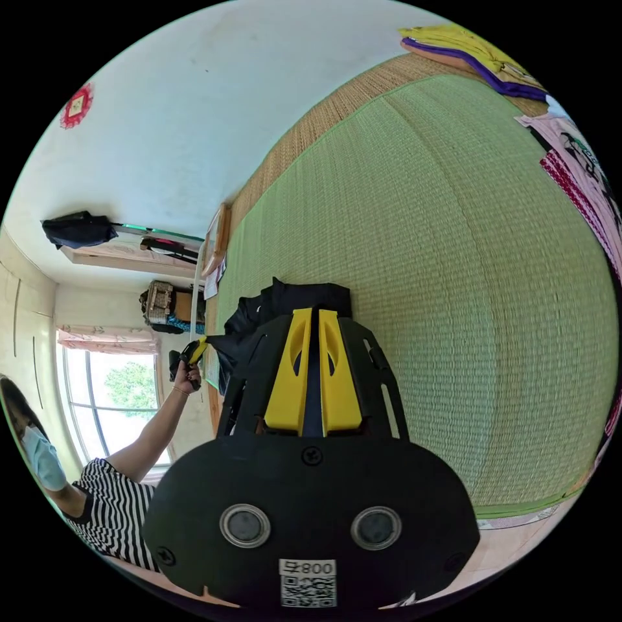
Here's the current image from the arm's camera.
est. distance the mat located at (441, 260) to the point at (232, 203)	1288 millimeters
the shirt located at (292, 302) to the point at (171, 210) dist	1381 millimeters
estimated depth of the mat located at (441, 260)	205 millimeters
